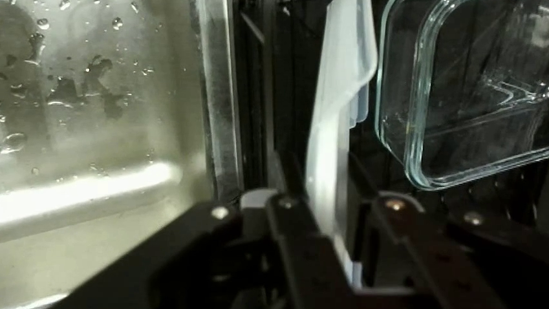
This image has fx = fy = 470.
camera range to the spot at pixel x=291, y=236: 11 cm
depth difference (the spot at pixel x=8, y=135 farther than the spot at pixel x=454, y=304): 34 cm
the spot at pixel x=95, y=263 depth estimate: 41 cm
